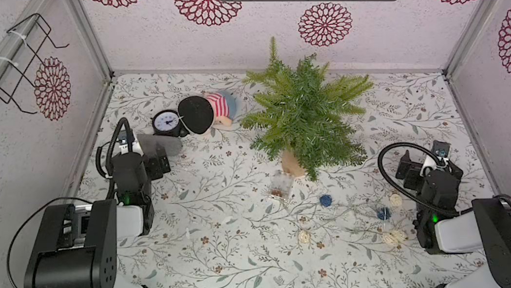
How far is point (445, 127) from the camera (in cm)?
109.6
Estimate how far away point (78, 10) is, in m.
1.049
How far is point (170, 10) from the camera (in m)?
1.088
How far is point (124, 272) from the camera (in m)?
0.834
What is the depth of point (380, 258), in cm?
85.2
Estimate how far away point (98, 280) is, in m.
0.448
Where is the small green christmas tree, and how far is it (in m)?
(306, 113), 0.758 m
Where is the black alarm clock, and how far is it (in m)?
(164, 122), 1.077 m
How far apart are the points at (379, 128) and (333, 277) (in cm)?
46.5
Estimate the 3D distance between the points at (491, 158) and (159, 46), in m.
1.088
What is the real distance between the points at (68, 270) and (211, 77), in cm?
84.0
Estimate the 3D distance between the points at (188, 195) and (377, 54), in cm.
77.3
